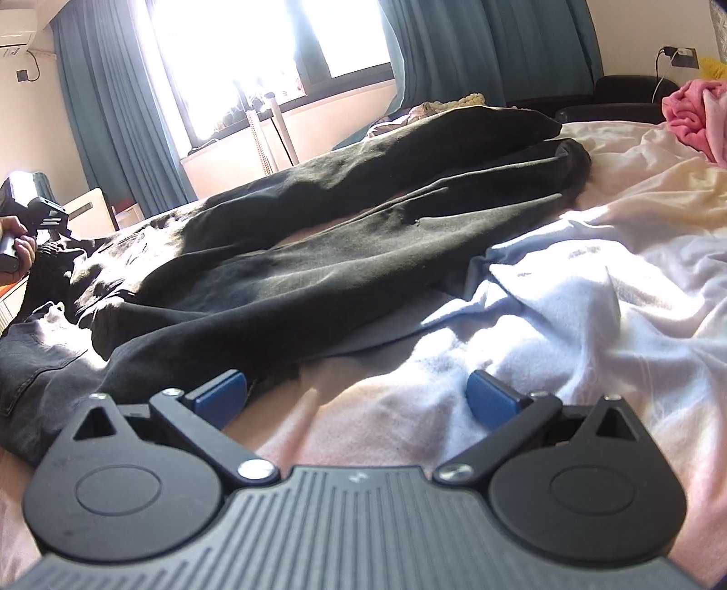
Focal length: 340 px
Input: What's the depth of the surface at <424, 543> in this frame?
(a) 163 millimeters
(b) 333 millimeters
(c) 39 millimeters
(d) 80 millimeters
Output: c
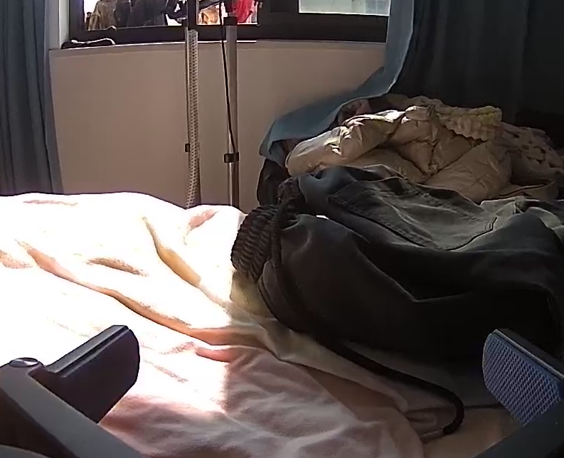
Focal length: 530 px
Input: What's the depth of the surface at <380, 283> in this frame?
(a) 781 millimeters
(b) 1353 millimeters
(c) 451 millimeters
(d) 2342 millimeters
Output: c
